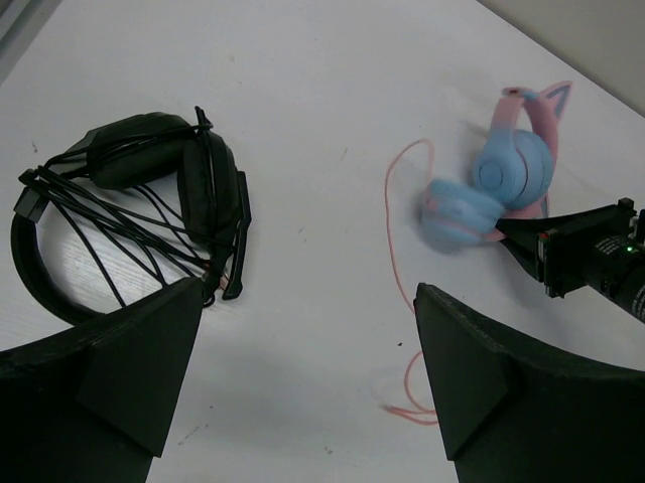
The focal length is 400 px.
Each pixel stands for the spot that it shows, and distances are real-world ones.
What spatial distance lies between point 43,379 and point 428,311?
102mm

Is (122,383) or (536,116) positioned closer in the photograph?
(122,383)

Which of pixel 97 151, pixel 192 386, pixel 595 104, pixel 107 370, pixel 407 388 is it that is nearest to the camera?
pixel 107 370

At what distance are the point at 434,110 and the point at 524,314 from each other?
0.905ft

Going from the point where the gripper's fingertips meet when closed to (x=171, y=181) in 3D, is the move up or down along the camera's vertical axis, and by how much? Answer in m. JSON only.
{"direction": "up", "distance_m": 0.075}

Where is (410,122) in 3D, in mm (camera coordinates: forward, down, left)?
(476, -148, -106)

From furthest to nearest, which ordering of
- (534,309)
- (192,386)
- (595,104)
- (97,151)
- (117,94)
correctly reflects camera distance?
1. (595,104)
2. (534,309)
3. (117,94)
4. (192,386)
5. (97,151)

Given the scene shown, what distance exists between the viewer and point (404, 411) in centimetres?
40.5

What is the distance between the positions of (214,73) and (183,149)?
137 millimetres

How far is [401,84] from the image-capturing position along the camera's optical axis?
1.581 feet

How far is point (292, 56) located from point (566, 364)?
1.443 feet

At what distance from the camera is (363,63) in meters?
0.468

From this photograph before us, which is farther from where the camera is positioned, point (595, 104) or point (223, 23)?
point (595, 104)

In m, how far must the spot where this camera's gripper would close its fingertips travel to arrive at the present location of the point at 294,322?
0.242

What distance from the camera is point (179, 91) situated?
38.5 centimetres

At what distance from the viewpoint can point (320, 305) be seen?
39.5 cm

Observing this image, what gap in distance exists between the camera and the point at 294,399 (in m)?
0.370

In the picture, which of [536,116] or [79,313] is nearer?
[79,313]

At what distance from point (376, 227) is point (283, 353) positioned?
0.165 m

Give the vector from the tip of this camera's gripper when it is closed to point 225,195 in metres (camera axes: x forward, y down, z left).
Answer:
(0.167, -0.056, 0.072)

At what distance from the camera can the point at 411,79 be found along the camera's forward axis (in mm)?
489

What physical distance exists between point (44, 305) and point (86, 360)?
0.833 feet

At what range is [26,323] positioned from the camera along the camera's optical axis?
30.9 cm

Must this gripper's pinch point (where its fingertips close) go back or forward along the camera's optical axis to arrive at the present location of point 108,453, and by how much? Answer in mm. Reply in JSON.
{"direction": "back", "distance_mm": 62}

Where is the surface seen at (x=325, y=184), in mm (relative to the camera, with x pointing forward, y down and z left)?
(421, -64, -3)

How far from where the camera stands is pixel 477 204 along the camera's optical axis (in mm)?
404

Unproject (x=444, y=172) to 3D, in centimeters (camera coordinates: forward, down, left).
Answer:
(48.0, -8.8, -14.9)
